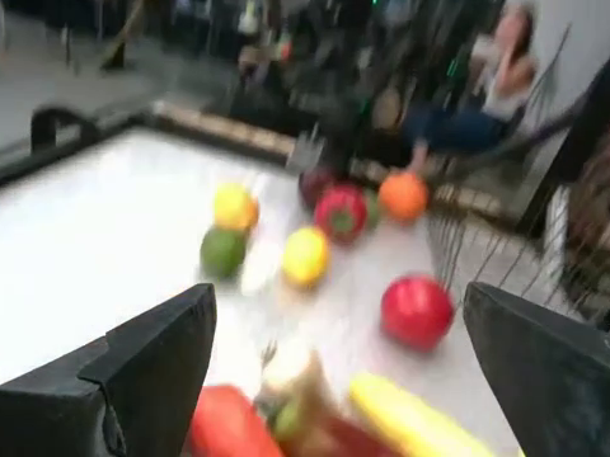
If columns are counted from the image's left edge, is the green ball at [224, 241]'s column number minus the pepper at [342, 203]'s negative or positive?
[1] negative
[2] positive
[1]

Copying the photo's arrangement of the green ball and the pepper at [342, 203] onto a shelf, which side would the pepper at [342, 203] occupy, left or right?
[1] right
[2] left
[1]

